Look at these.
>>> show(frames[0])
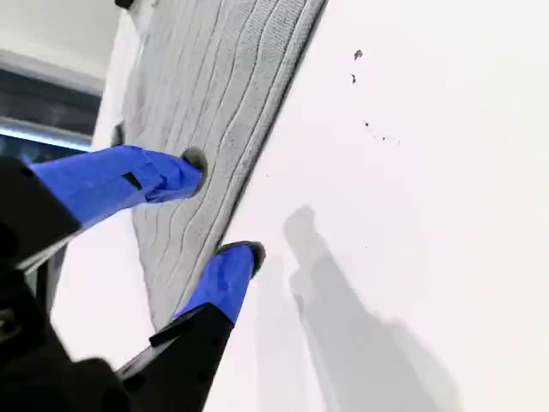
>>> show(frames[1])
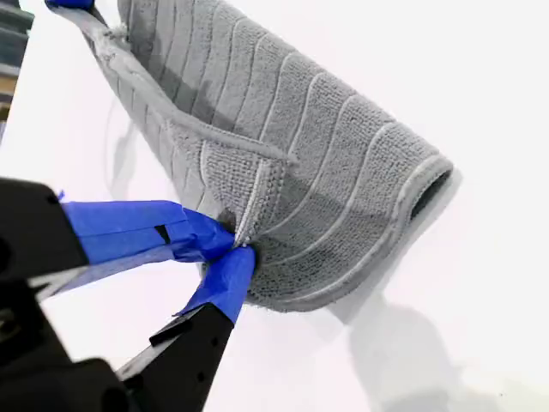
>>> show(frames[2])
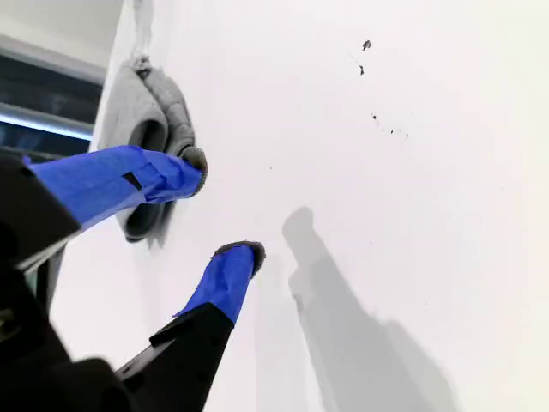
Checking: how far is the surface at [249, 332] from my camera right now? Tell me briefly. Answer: Somewhere near 7.6 inches.
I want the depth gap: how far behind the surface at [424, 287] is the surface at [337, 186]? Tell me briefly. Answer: It's 1.5 inches farther away.
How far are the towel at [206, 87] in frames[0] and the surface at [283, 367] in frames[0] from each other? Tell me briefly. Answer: 8.0 inches
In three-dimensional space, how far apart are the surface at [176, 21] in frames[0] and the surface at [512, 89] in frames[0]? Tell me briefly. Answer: Looks like 13.7 inches.
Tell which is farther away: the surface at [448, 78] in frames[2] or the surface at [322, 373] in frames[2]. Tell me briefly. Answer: The surface at [322, 373] in frames[2] is more distant.
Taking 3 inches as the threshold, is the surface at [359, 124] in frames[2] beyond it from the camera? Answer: yes
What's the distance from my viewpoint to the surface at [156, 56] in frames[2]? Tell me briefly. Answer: Looks like 16.1 inches.
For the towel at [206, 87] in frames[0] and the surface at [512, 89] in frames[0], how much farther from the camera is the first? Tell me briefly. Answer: The towel at [206, 87] in frames[0] is 7.2 inches farther back.
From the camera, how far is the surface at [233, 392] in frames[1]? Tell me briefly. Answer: Roughly 11.7 inches from the viewpoint.
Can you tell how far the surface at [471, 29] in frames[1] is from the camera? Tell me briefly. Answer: The depth is 6.8 inches.
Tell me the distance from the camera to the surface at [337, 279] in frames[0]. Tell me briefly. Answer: 5.8 inches.
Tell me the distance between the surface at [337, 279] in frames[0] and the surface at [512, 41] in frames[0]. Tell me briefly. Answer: ~3.7 inches
